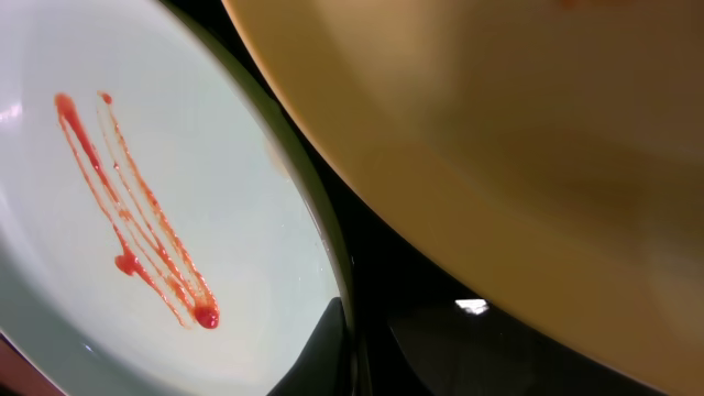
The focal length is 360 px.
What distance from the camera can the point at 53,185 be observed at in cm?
13.7

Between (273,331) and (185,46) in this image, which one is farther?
(273,331)

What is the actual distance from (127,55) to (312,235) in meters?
0.073

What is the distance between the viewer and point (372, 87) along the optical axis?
0.069 m

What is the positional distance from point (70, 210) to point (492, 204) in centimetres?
15.4

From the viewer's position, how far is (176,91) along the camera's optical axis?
9.7 cm

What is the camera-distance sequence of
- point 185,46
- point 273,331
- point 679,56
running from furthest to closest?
point 273,331, point 185,46, point 679,56

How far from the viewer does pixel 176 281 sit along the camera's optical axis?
0.131 metres

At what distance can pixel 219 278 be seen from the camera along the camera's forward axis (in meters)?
0.122

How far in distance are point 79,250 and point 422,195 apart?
151 millimetres

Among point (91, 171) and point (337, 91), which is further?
point (91, 171)

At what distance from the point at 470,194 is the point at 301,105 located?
37 millimetres

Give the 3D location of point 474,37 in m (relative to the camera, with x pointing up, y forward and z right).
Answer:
(0.029, 0.064, 0.023)

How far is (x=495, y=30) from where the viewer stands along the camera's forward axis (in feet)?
0.206

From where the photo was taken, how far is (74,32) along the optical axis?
10.3 centimetres

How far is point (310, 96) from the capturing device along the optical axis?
68 millimetres

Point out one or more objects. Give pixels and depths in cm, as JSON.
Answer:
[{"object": "blue plate", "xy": [220, 164], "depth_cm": 10.2}, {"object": "yellow plate", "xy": [528, 143], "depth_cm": 6.7}]

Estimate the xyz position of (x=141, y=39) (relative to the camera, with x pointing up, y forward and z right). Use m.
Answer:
(0.042, 0.095, -0.056)
